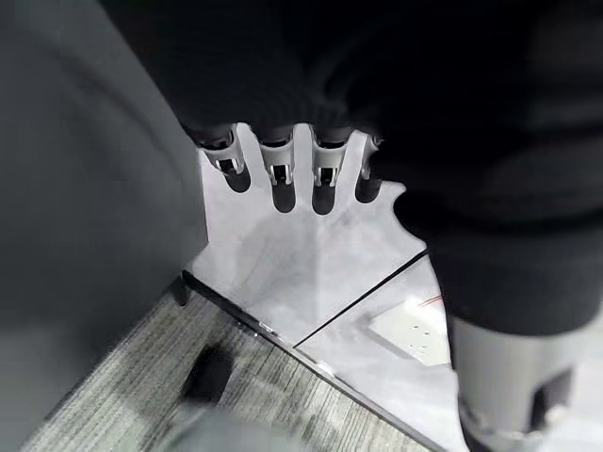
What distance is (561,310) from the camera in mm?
66

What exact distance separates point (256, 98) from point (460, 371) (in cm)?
10.4

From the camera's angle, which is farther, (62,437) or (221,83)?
(62,437)

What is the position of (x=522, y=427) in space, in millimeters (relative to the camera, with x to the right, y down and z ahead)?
(66, 57, 90)

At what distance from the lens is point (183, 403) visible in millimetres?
530

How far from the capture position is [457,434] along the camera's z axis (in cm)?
54.7

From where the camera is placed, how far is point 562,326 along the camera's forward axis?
0.224 feet

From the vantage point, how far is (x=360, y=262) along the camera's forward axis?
1.070 ft

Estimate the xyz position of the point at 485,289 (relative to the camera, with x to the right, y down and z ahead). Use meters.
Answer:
(0.043, 0.011, 0.071)

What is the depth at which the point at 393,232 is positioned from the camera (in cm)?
26.4

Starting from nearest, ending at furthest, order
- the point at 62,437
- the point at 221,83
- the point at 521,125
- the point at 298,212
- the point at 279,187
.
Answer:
the point at 521,125 → the point at 221,83 → the point at 279,187 → the point at 298,212 → the point at 62,437

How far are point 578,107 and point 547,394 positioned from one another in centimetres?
7.7

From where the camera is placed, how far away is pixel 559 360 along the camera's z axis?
0.075 meters

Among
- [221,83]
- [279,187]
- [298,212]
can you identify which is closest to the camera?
[221,83]

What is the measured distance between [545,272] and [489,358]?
0.034 meters

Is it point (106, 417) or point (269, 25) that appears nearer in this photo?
point (269, 25)

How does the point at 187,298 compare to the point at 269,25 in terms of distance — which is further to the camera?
the point at 187,298

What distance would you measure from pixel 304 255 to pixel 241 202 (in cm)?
10.3

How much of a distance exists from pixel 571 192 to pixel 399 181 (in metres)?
0.033

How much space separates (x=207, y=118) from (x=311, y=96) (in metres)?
0.034

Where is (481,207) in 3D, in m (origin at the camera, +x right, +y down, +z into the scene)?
(0.036, -0.007, 0.061)

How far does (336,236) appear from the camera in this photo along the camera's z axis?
0.315 metres

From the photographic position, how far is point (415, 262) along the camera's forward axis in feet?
0.914
